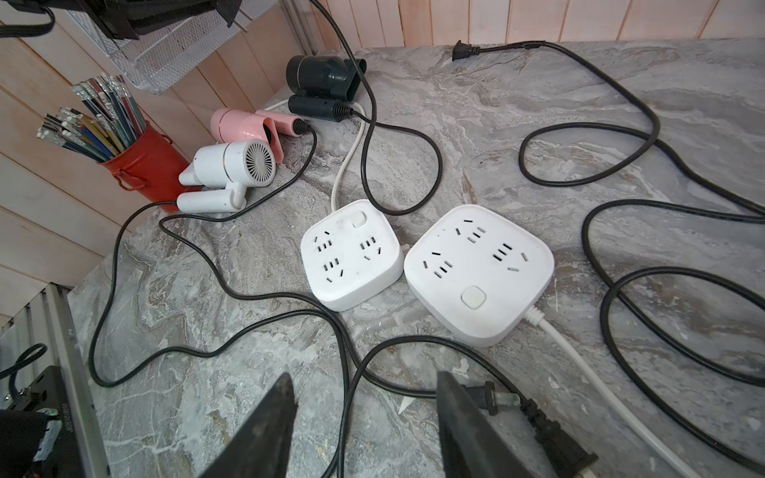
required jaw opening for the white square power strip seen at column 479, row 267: 10.0 centimeters
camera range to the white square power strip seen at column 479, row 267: 21.9 centimeters
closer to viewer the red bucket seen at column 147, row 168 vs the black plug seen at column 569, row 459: the black plug
